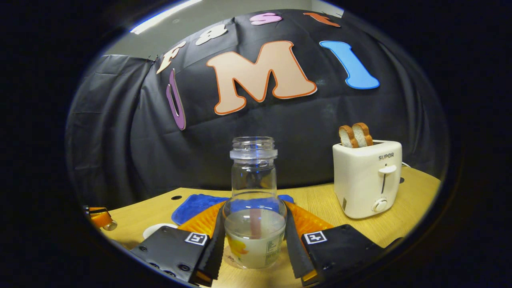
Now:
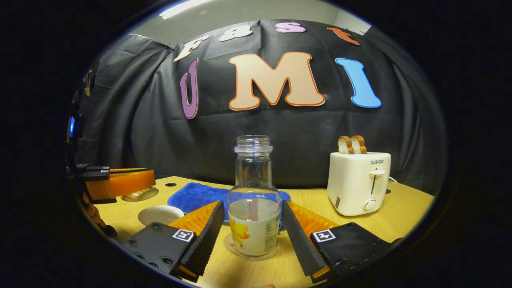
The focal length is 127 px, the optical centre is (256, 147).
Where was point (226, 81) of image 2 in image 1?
[208, 86]
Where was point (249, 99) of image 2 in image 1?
[234, 100]
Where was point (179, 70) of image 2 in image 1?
[164, 81]
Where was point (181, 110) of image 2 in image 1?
[173, 122]
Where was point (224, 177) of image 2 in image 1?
[226, 183]
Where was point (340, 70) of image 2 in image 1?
[327, 53]
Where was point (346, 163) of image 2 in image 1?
[350, 159]
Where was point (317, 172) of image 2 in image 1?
[321, 167]
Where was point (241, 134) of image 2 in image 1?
[235, 137]
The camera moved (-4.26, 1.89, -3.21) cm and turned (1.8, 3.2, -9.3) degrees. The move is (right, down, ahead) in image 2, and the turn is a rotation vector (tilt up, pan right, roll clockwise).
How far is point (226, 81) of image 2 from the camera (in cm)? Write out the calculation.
In image 1: (208, 86)
Lens distortion: too large to triangulate
Depth by eye ≈ 47.6 cm
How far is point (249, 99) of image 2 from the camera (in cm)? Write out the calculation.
In image 1: (234, 100)
Lens distortion: too large to triangulate
Depth by eye ≈ 45.1 cm
